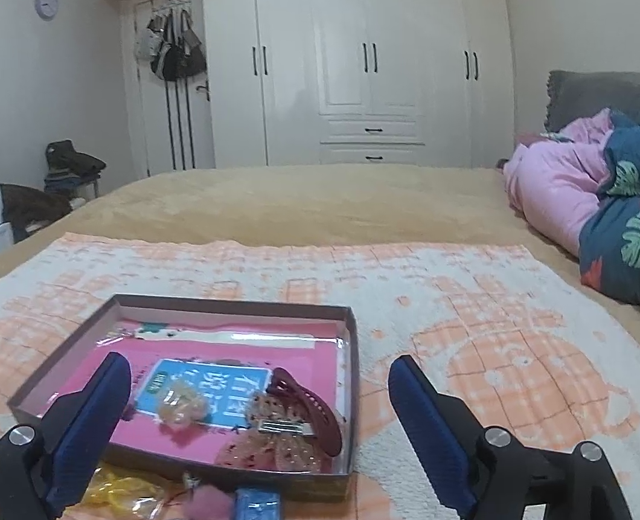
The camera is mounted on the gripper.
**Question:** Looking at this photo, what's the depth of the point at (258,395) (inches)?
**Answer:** 12 inches.

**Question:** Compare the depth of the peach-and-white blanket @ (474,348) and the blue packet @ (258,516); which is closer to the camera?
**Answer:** The blue packet.

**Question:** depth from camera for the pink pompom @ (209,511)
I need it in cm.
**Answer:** 19 centimeters.

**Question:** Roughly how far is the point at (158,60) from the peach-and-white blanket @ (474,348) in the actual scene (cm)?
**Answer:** 343 centimeters.

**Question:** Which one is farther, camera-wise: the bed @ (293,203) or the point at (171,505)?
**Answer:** The bed @ (293,203).

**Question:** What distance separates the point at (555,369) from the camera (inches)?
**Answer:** 14 inches.

